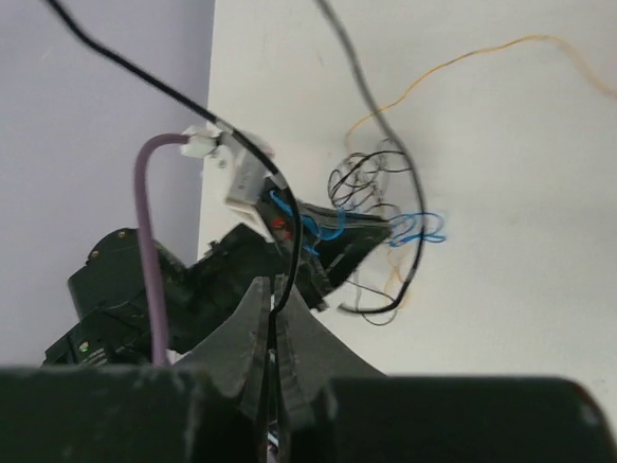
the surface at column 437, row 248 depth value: 17.7 in
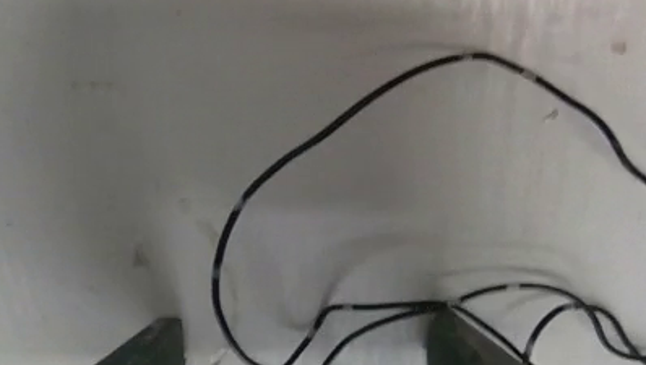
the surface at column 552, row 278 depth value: 5.8 in
